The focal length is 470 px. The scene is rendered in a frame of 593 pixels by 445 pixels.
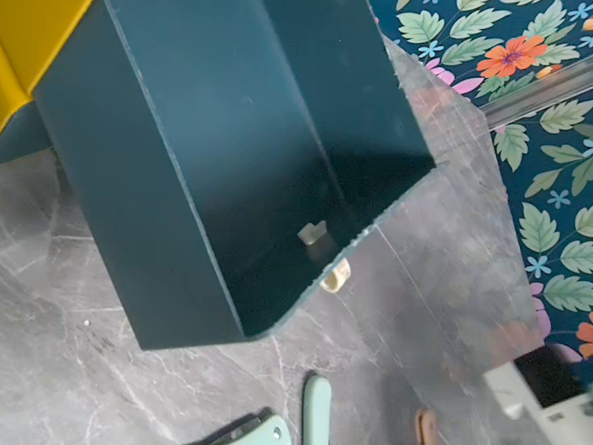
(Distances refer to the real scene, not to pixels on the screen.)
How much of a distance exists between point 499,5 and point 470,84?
6.38 inches

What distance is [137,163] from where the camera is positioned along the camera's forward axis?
0.458ft

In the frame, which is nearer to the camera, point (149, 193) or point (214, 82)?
point (149, 193)

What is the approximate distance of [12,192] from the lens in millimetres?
220

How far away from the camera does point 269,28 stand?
0.967 ft

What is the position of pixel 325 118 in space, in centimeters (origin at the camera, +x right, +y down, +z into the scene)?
(1.4, -6.1, 30.2)

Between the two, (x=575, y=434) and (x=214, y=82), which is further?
(x=575, y=434)

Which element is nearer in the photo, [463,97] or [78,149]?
[78,149]

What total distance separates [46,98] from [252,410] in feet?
0.755

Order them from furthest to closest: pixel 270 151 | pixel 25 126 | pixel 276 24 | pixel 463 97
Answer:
pixel 463 97 > pixel 276 24 > pixel 270 151 > pixel 25 126

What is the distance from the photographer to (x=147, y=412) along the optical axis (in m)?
0.248

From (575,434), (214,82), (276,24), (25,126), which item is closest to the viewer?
(25,126)

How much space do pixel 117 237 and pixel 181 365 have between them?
14.0 centimetres

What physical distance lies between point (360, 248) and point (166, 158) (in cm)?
35.2

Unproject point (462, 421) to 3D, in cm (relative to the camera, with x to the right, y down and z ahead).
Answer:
(15.4, 18.4, 51.8)

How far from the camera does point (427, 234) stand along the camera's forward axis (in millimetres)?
592

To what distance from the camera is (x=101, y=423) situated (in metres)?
0.226

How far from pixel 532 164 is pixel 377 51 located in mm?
714

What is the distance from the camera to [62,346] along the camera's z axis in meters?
0.220

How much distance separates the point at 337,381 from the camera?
386 millimetres

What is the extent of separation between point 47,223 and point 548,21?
0.758 meters

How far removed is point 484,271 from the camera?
2.253 feet

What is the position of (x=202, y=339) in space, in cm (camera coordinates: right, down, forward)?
(-3.2, 3.6, 15.1)
